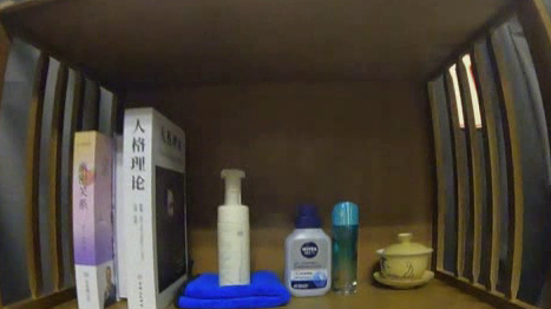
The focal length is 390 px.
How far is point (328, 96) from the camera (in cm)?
61.7
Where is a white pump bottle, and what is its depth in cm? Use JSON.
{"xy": [231, 212], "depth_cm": 51.0}
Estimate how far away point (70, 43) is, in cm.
41.0
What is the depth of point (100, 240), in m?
0.424
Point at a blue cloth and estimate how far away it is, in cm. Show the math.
Pixel: (205, 295)
Edges: (182, 294), (285, 287)
Size in the image = √((285 - 182)² + (294 - 287)²) = 103 px
Real size ≈ 12.3 cm
Distance = focal length · real size / size in the image = 390 · 12.3 / 103 = 46.6 cm
